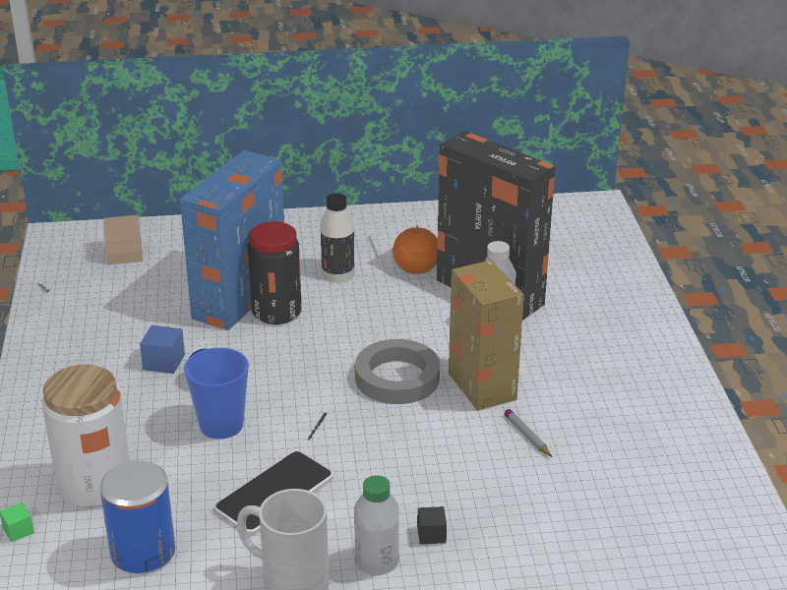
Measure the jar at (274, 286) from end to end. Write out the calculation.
True span ≈ 14.5 cm
Edges: (272, 221), (276, 323)
Span in the image = √((276 - 272)² + (323 - 221)²) = 102 px
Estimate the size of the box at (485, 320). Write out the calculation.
True span ≈ 19.3 cm
Edges: (483, 408), (488, 261)
Span in the image = √((488 - 483)² + (408 - 261)²) = 147 px
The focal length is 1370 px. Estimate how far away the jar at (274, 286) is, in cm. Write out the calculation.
Depth = focal length · true span / span in the image = 1370 · 14.5 / 102 = 194.8 cm
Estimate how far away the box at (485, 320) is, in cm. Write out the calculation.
Depth = focal length · true span / span in the image = 1370 · 19.3 / 147 = 179.9 cm
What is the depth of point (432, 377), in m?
1.811
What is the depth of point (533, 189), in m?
1.847
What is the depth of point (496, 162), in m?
1.874
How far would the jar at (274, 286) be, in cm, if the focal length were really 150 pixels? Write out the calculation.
Depth = focal length · true span / span in the image = 150 · 14.5 / 102 = 21.3 cm
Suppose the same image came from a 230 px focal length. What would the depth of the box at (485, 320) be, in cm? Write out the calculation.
Depth = focal length · true span / span in the image = 230 · 19.3 / 147 = 30.2 cm
